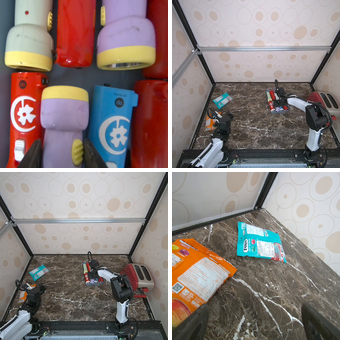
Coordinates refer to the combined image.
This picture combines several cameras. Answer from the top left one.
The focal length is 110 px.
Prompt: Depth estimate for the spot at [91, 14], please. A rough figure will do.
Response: 10cm

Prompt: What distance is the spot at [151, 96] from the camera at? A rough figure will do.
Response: 11cm

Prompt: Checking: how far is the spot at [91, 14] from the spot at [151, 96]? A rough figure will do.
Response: 9cm

